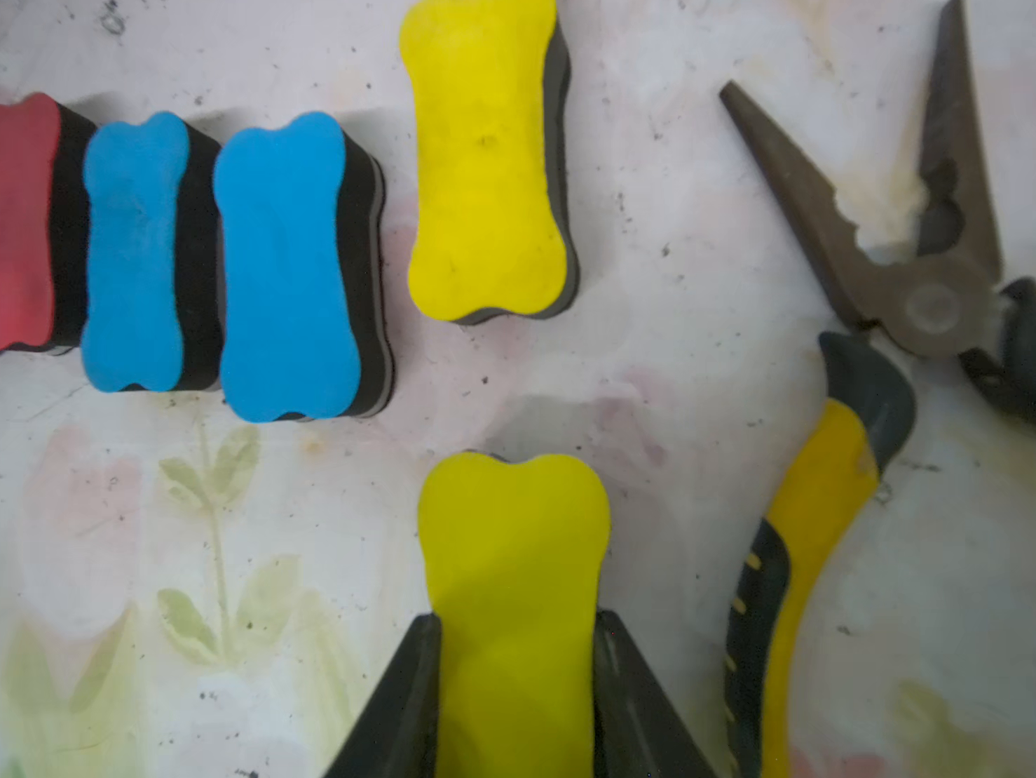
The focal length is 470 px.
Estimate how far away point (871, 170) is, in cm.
10.4
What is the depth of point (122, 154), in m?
0.13
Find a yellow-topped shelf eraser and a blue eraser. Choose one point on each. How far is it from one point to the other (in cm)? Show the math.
Yellow-topped shelf eraser: pixel (514, 523), depth ≈ 9.4 cm
Blue eraser: pixel (299, 187), depth ≈ 11.6 cm
Difference across the image ≈ 8.8 cm
Depth difference = 11.6 - 9.4 = 2.2 cm
Distance = √(difference across the image² + depth difference²) = √(8.8² + 2.2²) = 9.1 cm
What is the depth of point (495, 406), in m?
0.12
